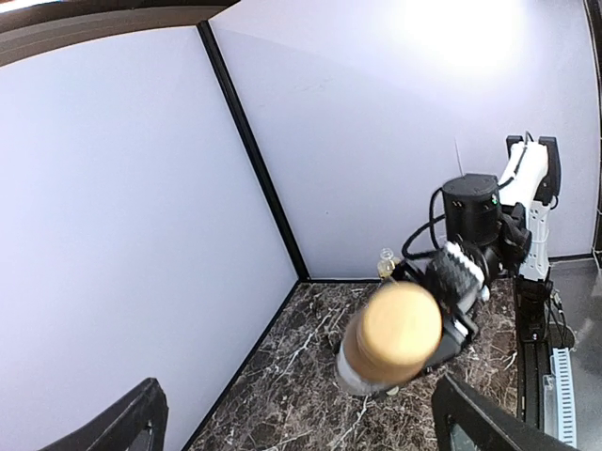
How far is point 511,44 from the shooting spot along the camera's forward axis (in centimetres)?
54.2

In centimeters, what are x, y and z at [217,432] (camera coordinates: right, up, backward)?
(-18.6, -50.9, -67.2)

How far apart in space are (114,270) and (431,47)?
2.883 ft

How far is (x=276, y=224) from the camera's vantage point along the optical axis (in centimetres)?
111.6

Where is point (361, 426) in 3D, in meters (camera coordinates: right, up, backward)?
(0.144, -0.420, -0.581)

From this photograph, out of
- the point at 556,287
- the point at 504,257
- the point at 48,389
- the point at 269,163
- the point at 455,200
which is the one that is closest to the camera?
the point at 455,200

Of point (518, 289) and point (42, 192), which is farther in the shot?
point (518, 289)

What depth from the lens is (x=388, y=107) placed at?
77.4 cm

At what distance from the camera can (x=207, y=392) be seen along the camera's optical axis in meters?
0.767

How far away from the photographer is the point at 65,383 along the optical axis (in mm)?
467

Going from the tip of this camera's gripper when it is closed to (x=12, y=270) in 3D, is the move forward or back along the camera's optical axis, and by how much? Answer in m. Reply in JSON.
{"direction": "forward", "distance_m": 0.328}

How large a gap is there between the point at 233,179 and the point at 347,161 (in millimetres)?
341

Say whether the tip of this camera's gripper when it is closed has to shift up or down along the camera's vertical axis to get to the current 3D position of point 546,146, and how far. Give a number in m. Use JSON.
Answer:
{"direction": "up", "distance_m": 0.184}

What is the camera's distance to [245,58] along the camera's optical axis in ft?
2.850

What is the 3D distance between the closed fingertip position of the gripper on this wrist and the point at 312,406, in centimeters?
68.5

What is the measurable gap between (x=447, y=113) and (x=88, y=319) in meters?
0.938

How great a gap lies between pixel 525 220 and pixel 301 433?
1.993 ft

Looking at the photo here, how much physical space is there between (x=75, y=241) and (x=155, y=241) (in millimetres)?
200

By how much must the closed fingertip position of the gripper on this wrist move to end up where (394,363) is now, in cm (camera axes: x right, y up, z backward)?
(4.5, -1.0, -4.4)

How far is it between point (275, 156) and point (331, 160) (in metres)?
0.192

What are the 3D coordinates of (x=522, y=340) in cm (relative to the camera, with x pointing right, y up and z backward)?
(52.6, -26.1, -57.9)

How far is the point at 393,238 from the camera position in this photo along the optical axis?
3.191ft

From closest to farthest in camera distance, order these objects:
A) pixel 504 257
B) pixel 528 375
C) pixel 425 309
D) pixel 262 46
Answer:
pixel 425 309 → pixel 504 257 → pixel 528 375 → pixel 262 46

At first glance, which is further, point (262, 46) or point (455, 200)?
point (262, 46)

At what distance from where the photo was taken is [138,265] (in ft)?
2.164

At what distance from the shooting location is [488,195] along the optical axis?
257 mm
